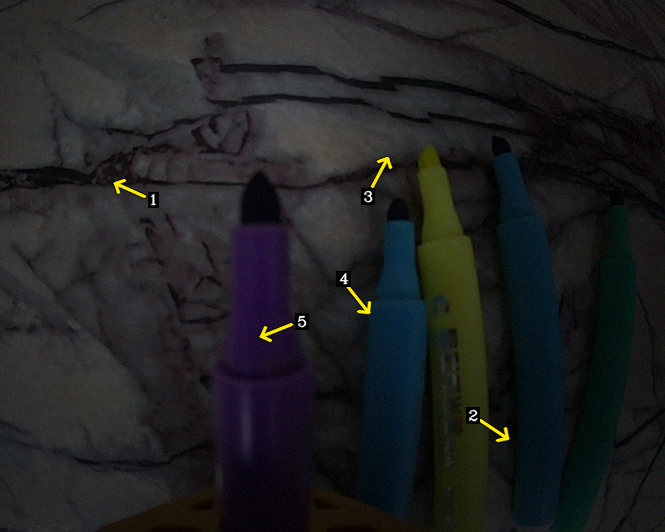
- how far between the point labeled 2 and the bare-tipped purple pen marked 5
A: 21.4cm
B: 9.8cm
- B
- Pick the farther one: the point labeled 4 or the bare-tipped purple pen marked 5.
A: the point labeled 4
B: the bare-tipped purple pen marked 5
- A
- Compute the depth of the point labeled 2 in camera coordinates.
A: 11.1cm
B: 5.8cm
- A
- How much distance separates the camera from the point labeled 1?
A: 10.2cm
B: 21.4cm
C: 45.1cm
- A
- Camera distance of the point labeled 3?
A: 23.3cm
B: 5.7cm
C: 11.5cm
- C
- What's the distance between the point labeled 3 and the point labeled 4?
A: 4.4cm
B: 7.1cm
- A
